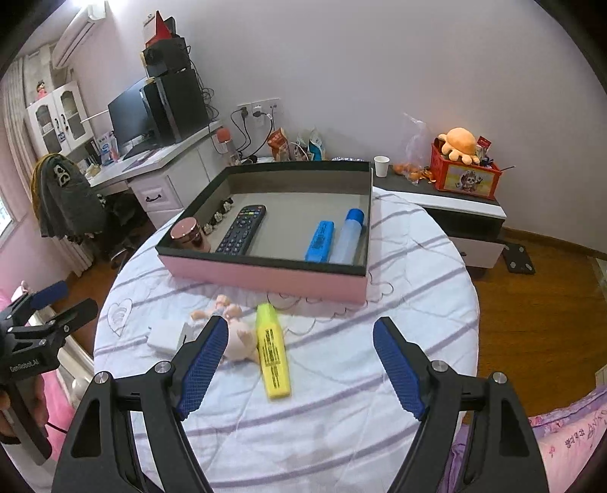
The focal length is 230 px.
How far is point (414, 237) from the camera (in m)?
0.296
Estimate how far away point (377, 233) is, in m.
0.313
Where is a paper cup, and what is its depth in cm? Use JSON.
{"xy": [382, 161], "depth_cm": 95.9}
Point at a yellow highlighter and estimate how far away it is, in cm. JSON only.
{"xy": [272, 355], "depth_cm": 20.9}
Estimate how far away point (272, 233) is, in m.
0.344
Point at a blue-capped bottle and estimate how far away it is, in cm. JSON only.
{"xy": [344, 252], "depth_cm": 26.9}
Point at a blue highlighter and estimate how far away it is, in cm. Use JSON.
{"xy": [319, 247], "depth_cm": 28.6}
